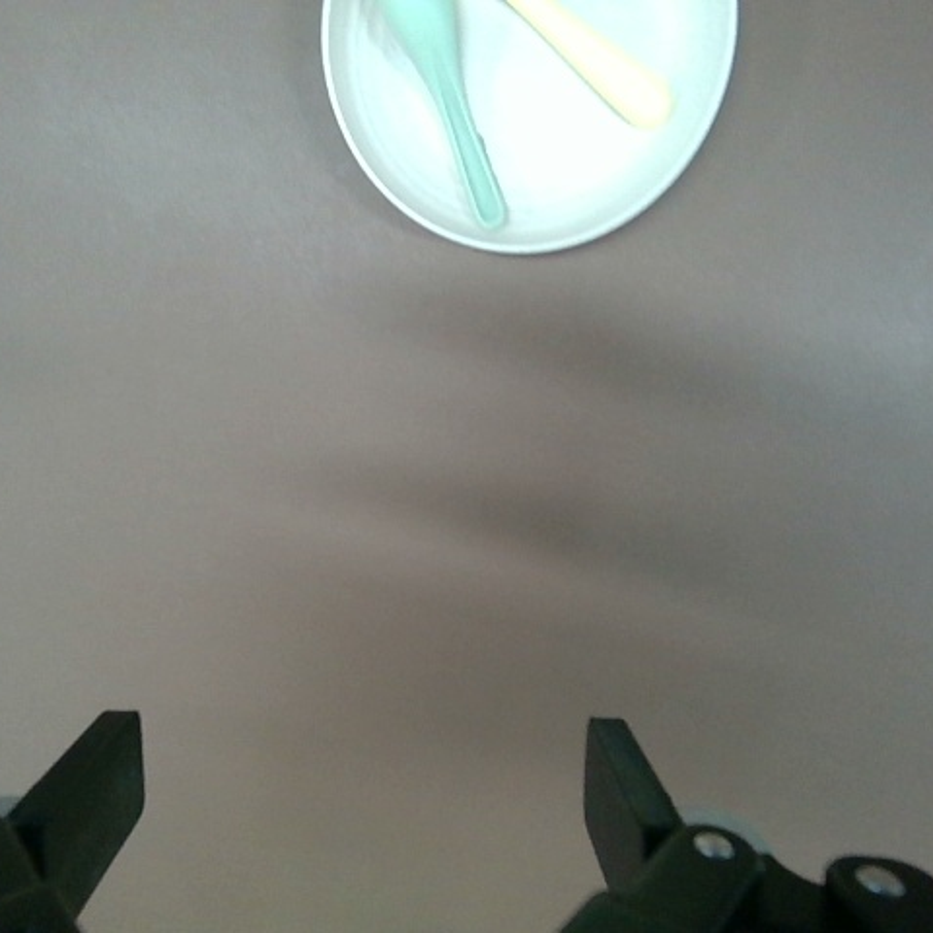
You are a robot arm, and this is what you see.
Question: Are my jaws positioned on the left of the spoon at (x=628, y=86)? Return JSON.
Answer: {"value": true}

Question: Relative to the plate at (x=582, y=173), is the gripper positioned on the left or the right in this image? Return JSON.
Answer: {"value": "left"}

Question: Should the gripper go down or up in the frame to narrow its gap to the plate at (x=582, y=173)? Return JSON.
Answer: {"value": "up"}

